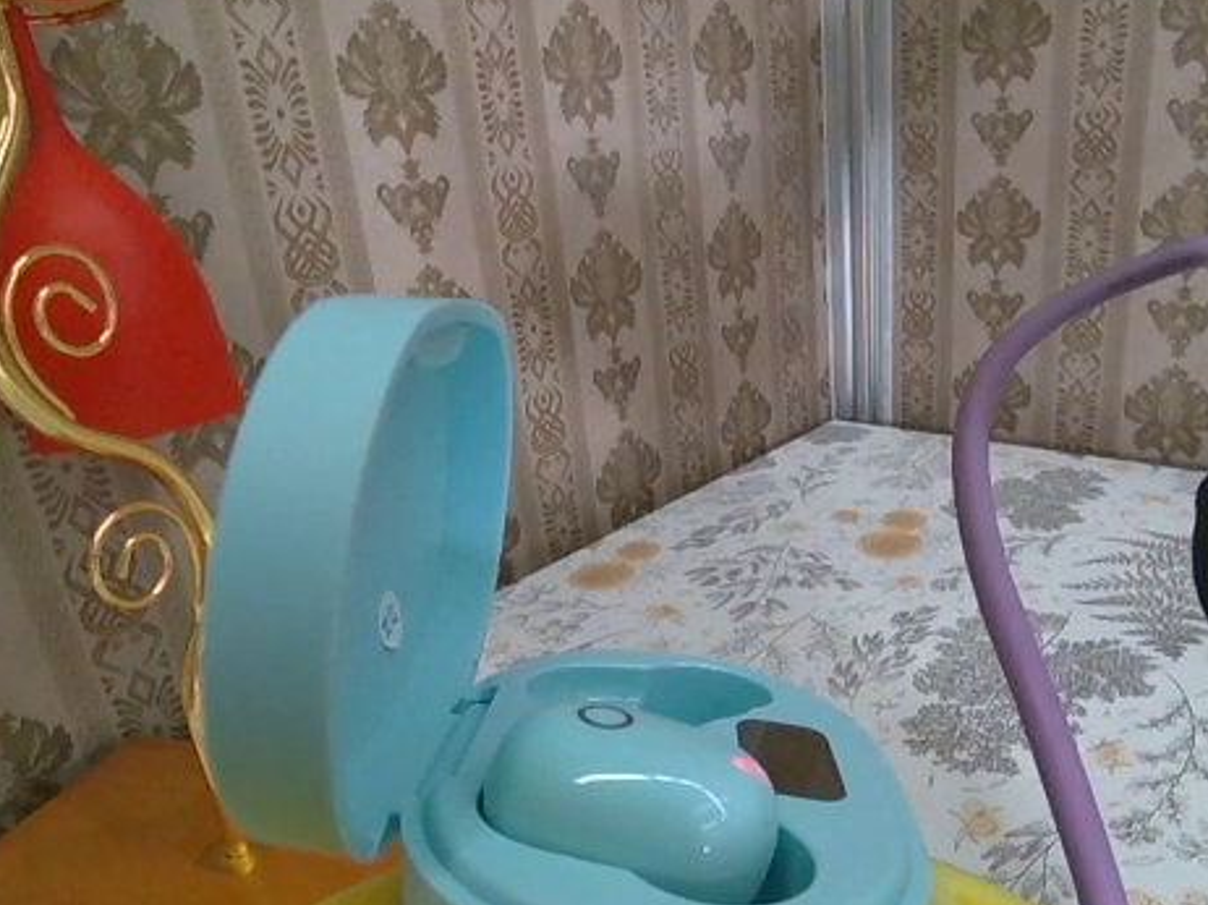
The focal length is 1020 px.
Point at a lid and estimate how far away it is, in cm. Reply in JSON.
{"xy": [367, 477], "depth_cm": 5.7}
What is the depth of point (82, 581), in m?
0.460
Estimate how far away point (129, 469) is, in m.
0.466
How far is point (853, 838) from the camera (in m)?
0.074
